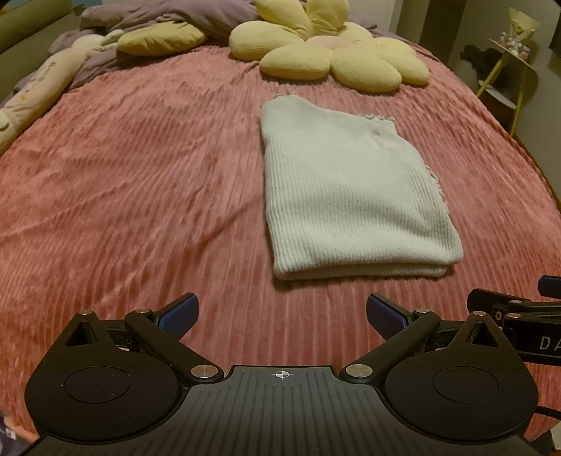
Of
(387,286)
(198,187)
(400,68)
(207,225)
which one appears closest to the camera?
(387,286)

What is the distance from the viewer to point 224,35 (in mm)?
616

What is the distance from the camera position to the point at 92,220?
275 mm

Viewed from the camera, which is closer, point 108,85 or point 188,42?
point 108,85

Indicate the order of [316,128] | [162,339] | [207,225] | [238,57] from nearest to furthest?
[162,339] < [207,225] < [316,128] < [238,57]

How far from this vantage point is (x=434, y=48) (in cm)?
233.7

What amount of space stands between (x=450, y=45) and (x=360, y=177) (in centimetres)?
335.4

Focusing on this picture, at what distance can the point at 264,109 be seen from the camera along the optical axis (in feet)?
1.189

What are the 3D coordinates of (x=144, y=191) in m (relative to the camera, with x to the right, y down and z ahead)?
(-0.176, -0.052, 0.304)

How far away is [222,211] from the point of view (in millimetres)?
281

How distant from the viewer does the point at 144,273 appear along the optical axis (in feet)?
0.757

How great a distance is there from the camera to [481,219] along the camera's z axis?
0.292 meters

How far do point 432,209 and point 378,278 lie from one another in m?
0.093

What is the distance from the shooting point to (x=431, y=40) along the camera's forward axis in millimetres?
2344

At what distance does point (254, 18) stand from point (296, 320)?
2.521ft

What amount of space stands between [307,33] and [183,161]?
0.544 meters

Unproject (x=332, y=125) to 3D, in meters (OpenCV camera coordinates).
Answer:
(0.073, -0.152, 0.347)

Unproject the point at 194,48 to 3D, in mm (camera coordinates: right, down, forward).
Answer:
(-265, -557, 624)

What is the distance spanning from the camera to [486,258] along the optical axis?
0.839 feet

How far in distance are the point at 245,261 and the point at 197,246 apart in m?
0.052

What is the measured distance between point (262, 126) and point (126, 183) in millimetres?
208

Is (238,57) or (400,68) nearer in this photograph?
(400,68)
